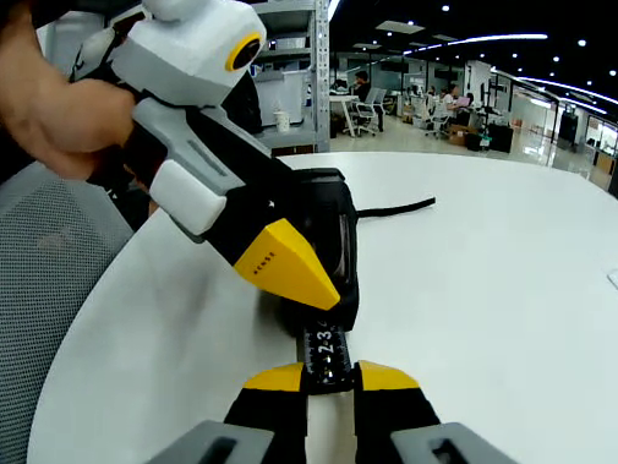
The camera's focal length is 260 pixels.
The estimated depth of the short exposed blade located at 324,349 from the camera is 123 mm.
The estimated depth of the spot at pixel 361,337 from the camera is 148 mm.
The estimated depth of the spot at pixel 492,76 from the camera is 4051 mm.
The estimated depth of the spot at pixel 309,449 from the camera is 91 mm.
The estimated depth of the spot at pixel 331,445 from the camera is 93 mm.
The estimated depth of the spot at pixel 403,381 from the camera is 80 mm.
